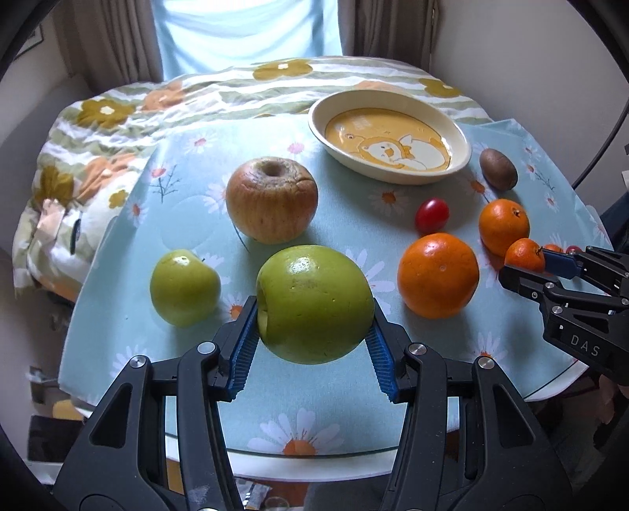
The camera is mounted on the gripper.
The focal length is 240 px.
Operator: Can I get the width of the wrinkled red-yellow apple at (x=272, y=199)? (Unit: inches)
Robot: It measures about 2.7 in.
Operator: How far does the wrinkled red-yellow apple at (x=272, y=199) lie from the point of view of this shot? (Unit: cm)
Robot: Its depth is about 15.7 cm.
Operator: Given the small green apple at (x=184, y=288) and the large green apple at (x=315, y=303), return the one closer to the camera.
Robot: The large green apple is closest.
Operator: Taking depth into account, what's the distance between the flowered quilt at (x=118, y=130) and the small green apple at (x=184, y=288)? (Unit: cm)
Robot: Somewhere around 103.8 cm.
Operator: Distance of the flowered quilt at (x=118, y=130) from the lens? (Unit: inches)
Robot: It's 27.0 in away.
